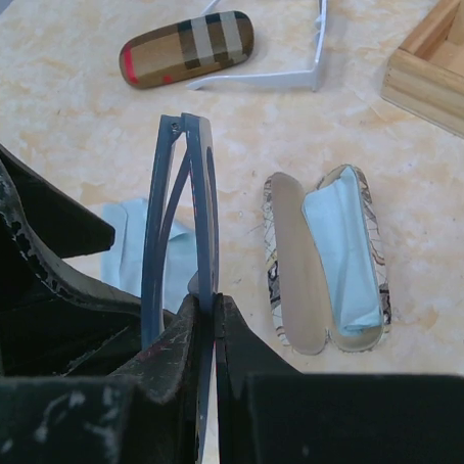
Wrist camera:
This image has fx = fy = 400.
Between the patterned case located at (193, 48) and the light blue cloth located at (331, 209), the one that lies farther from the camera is the patterned case.
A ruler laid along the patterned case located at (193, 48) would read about 6 inches.
